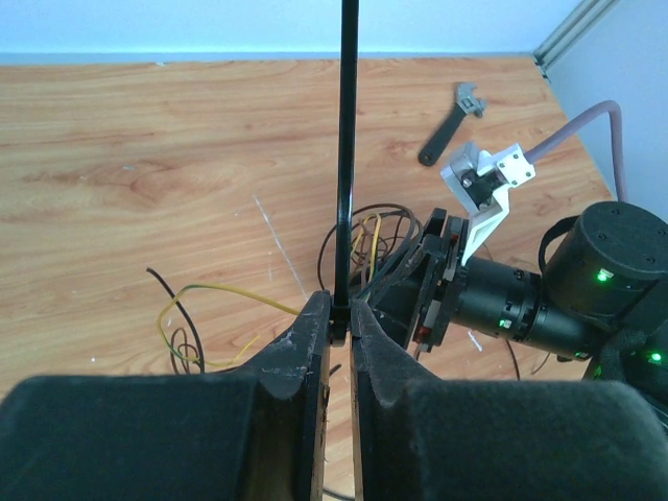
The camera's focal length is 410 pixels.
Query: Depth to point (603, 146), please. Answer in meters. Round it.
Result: 0.71 m
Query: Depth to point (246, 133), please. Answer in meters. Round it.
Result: 0.46 m
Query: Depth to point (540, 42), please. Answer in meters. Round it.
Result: 0.74 m
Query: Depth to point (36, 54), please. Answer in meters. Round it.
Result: 0.42 m
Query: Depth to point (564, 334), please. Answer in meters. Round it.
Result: 0.29 m
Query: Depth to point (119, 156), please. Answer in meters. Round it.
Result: 0.40 m
